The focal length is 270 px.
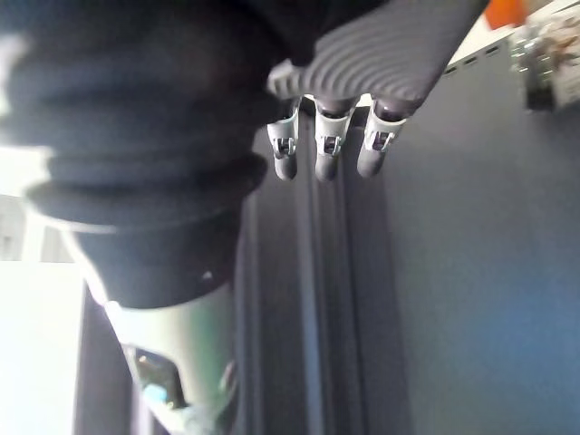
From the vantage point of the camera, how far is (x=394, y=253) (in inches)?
14.41

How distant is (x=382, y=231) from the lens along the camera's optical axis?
1.245 ft

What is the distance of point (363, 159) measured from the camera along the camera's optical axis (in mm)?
154

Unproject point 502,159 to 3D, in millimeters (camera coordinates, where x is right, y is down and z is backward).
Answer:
(243, -76, -302)

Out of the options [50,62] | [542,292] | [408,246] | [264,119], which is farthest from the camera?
[408,246]

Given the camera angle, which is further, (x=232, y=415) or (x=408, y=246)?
(x=408, y=246)

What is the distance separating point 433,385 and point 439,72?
0.358m

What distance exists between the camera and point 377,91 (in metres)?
0.080

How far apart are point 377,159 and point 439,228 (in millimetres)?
236

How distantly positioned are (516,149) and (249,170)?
357 millimetres

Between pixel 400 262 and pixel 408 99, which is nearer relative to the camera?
pixel 408 99

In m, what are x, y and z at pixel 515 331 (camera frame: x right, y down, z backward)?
(0.239, 0.106, -0.279)

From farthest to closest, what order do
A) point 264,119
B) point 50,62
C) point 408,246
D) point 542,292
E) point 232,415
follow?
1. point 408,246
2. point 542,292
3. point 232,415
4. point 264,119
5. point 50,62

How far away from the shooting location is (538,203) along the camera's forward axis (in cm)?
27.8

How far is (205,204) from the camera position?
0.055 m

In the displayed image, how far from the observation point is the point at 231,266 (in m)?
0.068

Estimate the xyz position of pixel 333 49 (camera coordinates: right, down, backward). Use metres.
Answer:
(0.012, -0.042, -0.065)

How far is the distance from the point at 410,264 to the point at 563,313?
0.474 ft

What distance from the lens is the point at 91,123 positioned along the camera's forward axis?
0.136 feet

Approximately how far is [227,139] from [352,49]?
39 mm

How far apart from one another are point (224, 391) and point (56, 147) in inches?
2.64

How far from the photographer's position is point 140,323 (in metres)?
0.062
